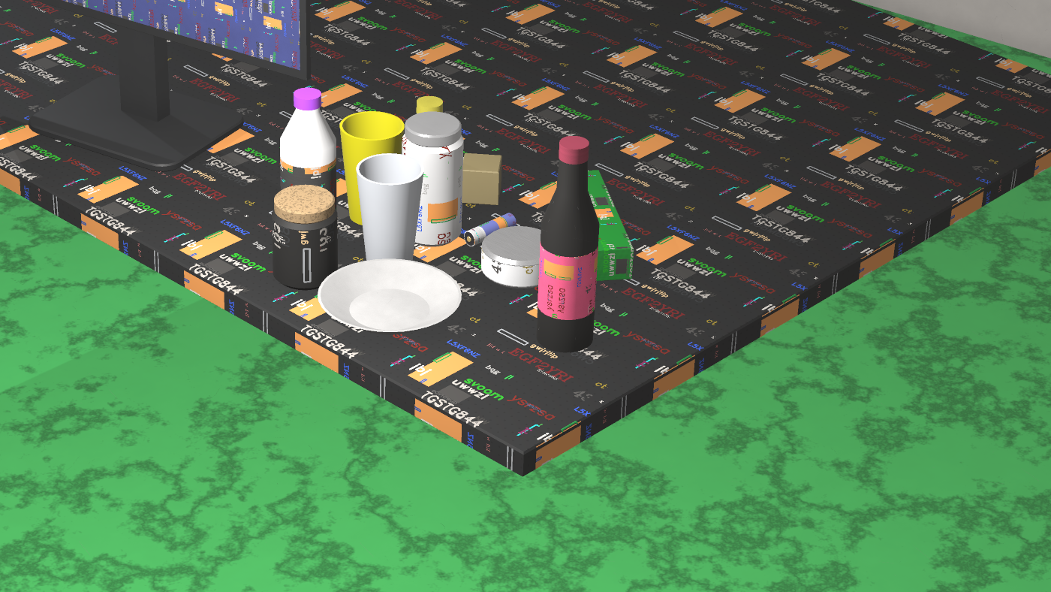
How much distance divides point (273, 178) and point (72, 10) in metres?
0.329

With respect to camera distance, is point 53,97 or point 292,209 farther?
point 53,97

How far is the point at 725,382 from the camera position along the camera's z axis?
153.08 inches

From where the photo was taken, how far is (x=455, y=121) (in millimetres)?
2769

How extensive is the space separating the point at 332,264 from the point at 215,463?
3.304 feet

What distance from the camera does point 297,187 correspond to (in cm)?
271.4

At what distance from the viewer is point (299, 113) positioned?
2.715 metres

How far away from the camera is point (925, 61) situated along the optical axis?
10.746 ft

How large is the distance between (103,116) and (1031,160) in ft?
3.686

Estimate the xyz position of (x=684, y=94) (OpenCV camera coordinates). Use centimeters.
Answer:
(20.0, -25.4, 316.6)

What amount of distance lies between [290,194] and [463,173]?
0.843 feet

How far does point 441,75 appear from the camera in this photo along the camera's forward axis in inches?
125.57

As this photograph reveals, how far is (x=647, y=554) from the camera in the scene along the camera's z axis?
349.9cm

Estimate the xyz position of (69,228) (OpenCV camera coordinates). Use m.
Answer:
(-0.769, -0.113, 4.234)

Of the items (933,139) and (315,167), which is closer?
(315,167)

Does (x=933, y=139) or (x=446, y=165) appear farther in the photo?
(x=933, y=139)

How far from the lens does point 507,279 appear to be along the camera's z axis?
272.9 centimetres
